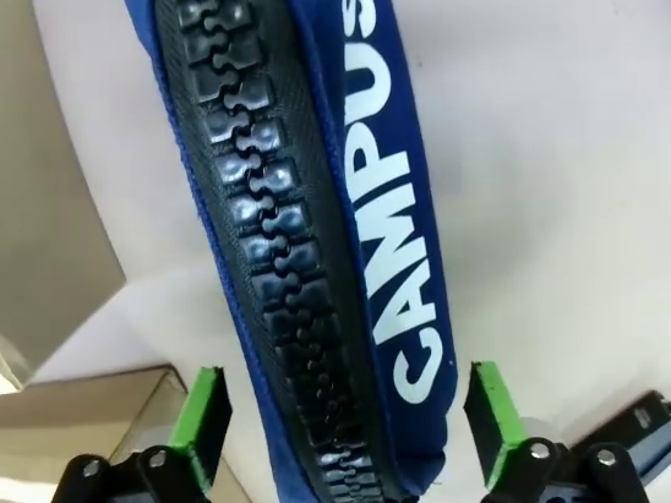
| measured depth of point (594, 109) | 0.152 meters |
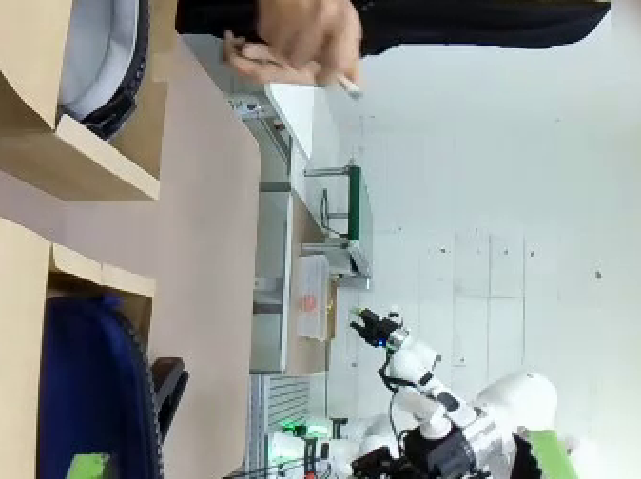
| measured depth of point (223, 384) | 1.066 meters |
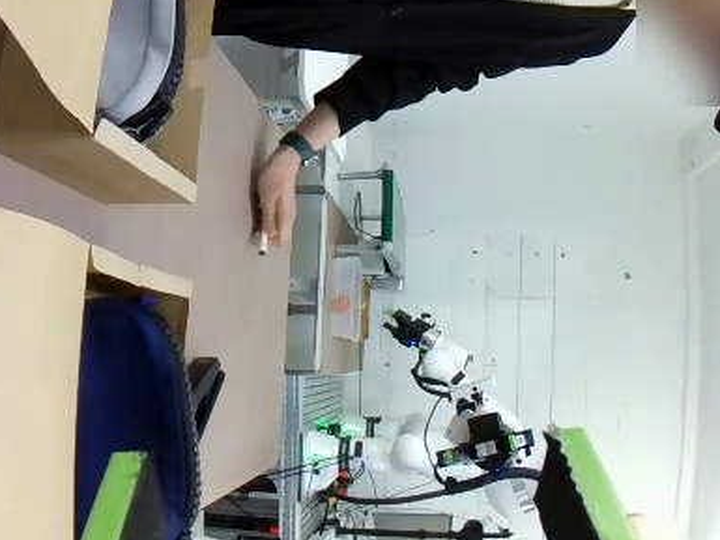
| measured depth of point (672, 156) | 3.468 meters |
